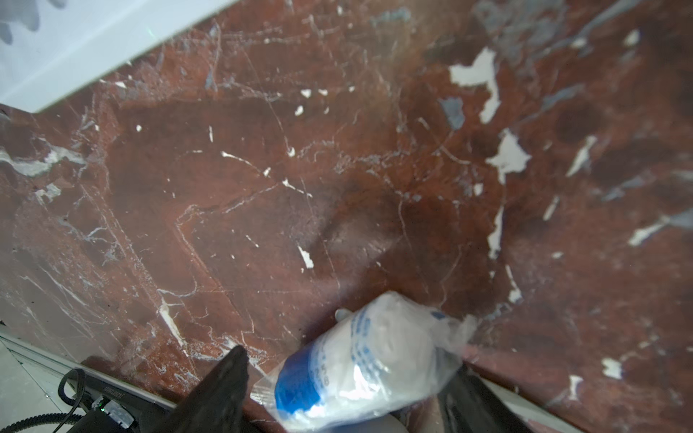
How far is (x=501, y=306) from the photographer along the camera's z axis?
0.090 metres

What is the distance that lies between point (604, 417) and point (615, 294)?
55 millimetres

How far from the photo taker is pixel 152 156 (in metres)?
0.119

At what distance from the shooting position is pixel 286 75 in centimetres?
8.3

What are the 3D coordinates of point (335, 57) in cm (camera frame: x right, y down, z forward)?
(-0.1, -4.7, 7.6)

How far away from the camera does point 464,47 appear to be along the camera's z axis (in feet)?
0.212

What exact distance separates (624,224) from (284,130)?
0.352 feet

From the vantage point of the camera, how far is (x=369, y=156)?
0.276 ft

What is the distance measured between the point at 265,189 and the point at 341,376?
0.073 metres

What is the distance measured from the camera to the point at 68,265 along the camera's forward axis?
201 mm

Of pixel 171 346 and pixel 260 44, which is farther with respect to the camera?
pixel 171 346

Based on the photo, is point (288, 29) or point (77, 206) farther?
point (77, 206)

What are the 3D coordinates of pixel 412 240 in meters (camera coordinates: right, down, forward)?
(0.028, 0.008, 0.091)

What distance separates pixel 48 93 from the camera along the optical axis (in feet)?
0.388

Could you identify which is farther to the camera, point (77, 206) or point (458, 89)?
point (77, 206)

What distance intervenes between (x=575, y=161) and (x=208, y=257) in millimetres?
157

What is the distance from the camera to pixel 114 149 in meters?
0.126
